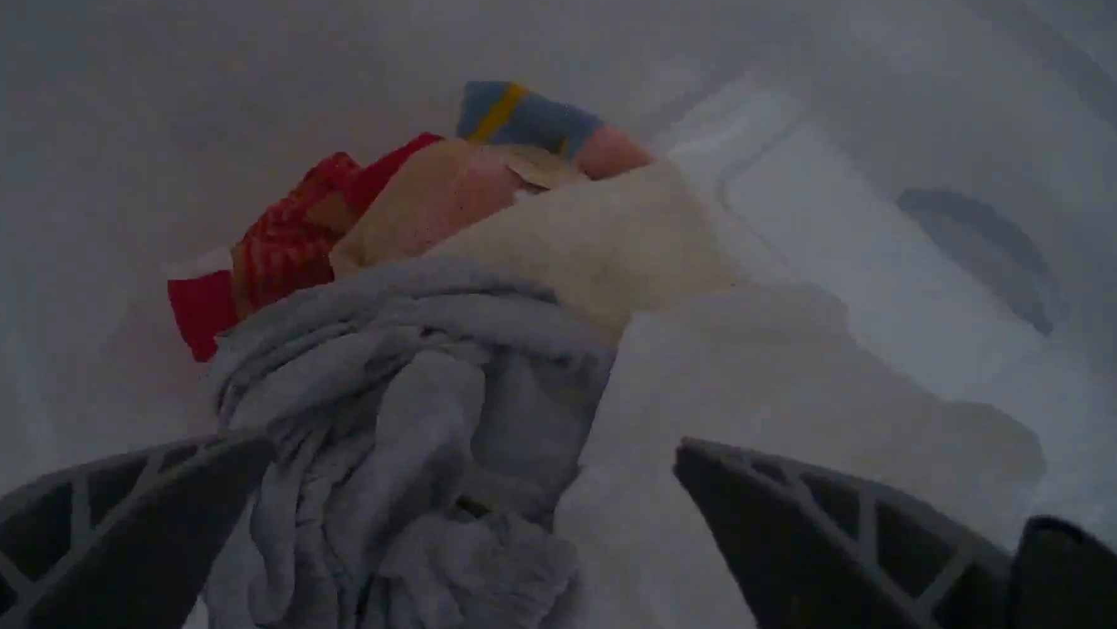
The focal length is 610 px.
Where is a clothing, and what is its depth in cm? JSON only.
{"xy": [280, 256], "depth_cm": 31.1}
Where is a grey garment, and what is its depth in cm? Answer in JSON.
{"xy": [392, 573], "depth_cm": 15.6}
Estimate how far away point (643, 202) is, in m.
0.287
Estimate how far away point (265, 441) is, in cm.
10.6
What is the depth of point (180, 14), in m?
0.357
